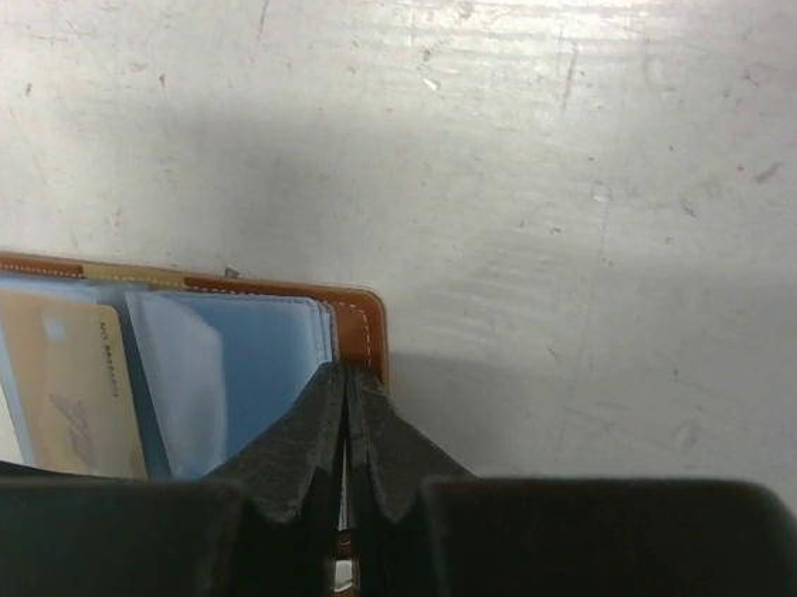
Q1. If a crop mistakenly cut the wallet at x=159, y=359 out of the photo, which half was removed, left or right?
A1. left

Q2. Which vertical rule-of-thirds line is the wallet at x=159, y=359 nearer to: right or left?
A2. left

